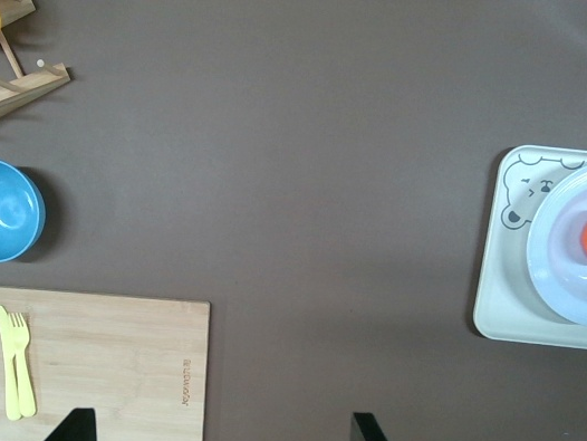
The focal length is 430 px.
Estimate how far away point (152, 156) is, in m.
0.60
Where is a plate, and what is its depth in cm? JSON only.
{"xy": [568, 279], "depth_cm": 59.4}
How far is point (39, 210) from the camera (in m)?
0.57
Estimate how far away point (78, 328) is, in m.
0.62
